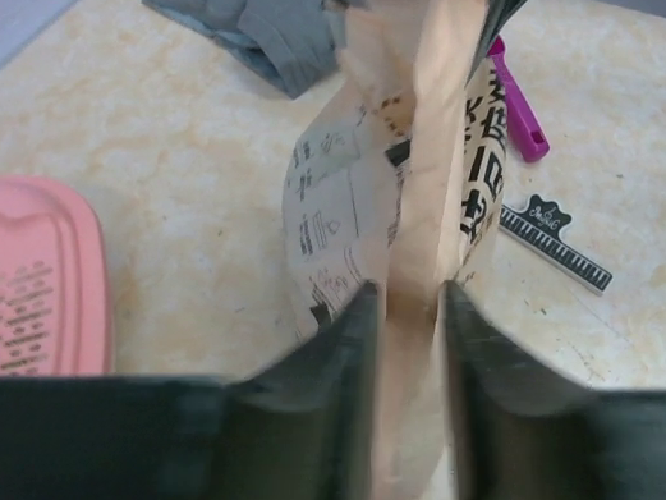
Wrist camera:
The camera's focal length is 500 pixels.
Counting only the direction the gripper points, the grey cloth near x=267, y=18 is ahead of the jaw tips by 37.6 cm.
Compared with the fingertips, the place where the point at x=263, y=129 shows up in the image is higher.
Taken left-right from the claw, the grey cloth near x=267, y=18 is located 14.0 cm to the left.
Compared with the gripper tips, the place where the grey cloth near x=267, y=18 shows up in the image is higher.
